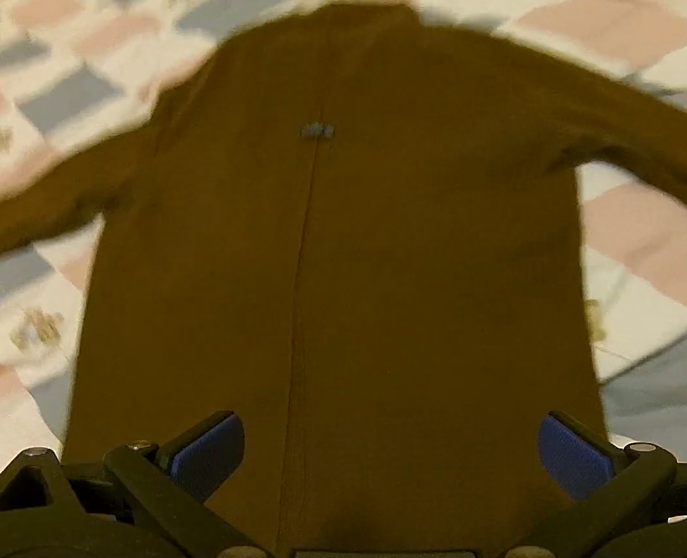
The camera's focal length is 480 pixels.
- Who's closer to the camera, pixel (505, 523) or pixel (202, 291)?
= pixel (505, 523)
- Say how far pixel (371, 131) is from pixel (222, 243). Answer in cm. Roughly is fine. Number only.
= 15
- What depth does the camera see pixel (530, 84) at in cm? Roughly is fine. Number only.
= 38
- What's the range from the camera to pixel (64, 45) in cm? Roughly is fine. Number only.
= 63
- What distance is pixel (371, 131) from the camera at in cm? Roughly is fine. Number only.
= 40
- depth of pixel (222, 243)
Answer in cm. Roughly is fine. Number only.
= 38
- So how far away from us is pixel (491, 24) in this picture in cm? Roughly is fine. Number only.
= 43
